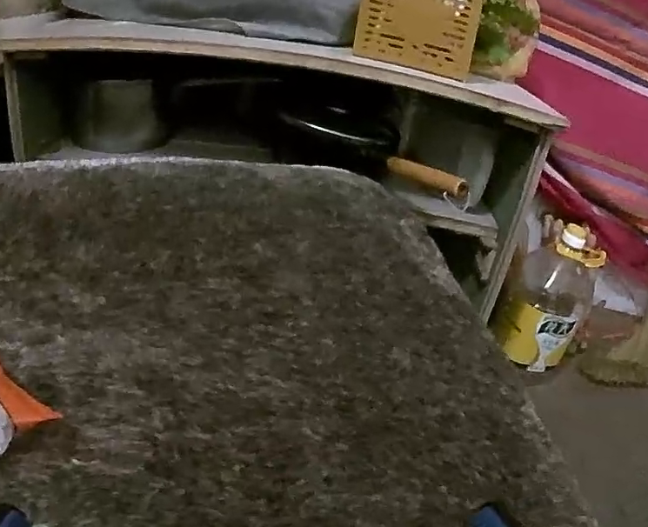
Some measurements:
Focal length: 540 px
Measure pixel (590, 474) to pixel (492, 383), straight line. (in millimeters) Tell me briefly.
831 millimetres
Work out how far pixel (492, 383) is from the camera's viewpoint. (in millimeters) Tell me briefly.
Approximately 233 millimetres.
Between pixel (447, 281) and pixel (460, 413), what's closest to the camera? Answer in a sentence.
Pixel (460, 413) is nearer.
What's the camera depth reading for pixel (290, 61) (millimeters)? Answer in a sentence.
Its depth is about 625 millimetres.
